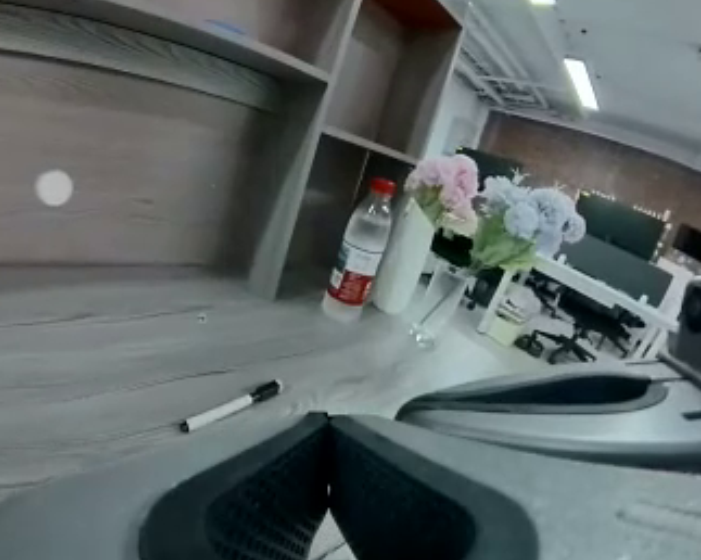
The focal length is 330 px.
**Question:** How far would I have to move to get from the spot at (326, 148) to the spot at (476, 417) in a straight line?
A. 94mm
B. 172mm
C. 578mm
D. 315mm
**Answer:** C

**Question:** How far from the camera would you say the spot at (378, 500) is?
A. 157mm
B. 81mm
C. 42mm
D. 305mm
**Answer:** B

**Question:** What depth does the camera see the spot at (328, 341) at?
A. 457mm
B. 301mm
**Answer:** A

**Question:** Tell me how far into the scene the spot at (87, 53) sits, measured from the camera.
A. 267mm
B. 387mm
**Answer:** A

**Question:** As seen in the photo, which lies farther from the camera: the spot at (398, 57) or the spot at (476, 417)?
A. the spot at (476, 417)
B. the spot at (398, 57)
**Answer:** B

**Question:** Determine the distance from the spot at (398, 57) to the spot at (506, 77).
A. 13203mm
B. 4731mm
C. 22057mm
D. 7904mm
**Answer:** B

